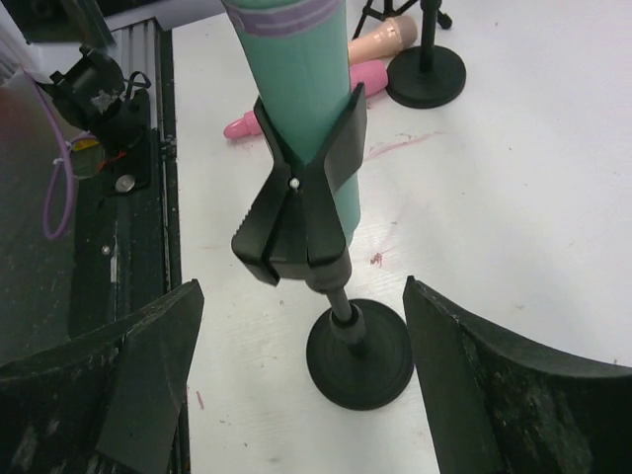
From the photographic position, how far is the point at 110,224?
1.718 ft

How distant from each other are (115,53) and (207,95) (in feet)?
0.79

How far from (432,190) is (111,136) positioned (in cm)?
44.5

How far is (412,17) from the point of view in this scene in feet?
1.78

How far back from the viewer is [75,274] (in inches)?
19.65

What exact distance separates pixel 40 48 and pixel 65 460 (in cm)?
50.4

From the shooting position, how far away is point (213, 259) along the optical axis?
1.560 feet

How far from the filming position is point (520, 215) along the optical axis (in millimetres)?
431

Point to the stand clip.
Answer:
(301, 211)

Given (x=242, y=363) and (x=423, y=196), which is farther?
(x=423, y=196)

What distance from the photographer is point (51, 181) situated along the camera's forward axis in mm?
577

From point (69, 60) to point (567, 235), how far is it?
59.4 cm

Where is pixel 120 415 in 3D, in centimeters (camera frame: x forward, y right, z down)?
(8.7, -4.5, 4.0)

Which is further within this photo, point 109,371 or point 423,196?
point 423,196

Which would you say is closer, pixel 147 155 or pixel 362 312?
pixel 362 312

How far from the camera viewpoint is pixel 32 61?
42.3 cm

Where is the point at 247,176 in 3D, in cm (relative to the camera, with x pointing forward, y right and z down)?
(52.2, -9.6, -8.5)

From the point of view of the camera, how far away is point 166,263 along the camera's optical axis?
0.49m
